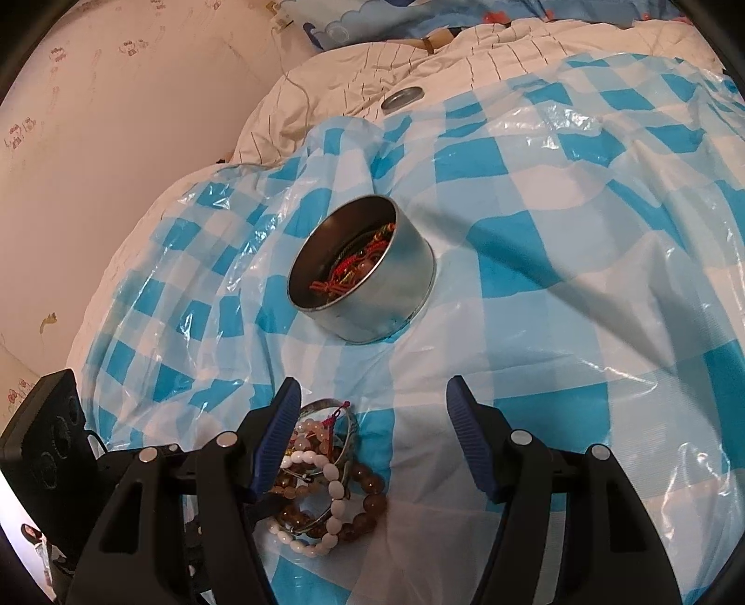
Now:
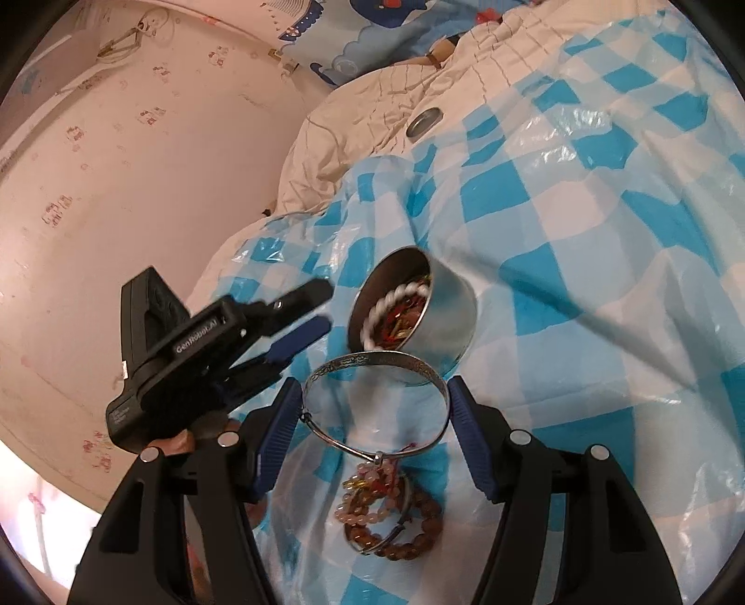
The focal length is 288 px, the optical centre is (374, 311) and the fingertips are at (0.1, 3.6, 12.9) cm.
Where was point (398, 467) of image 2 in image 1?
[334, 433]
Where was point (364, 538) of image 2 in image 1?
[293, 516]
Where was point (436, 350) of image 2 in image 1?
[386, 306]
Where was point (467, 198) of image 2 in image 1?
[440, 163]
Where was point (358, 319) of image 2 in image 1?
[303, 268]
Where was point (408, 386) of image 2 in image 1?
[350, 344]
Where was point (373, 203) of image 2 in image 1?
[337, 156]
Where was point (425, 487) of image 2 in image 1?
[366, 458]
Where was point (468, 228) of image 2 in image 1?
[438, 189]
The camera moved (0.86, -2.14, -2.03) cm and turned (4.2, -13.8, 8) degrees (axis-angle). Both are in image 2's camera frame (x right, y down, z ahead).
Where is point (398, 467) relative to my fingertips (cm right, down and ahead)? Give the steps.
Same point in image 1: (334, 433)
Lens distortion: too large to triangulate
Estimated depth ≈ 17.4 cm
Right of the camera ≈ 1.6 cm
Down from the camera ≈ 10.5 cm
From the fingertips = (right, down, depth) - fingertips = (1.6, 10.5, 17.4) - (0.1, 3.6, 12.9) = (1.5, 6.9, 4.5) cm
Is that point where the fingertips would close? no
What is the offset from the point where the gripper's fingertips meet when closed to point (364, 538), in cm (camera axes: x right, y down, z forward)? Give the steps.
Same point in image 1: (293, 516)
Lens distortion: too large to triangulate
Estimated depth ≈ 14.8 cm
Right of the camera ≈ -0.6 cm
Down from the camera ≈ 15.2 cm
From the fingertips = (right, down, depth) - fingertips = (-0.6, 15.2, 14.8) - (0.1, 3.6, 12.9) = (-0.7, 11.6, 1.9) cm
Is that point where the fingertips would close? no
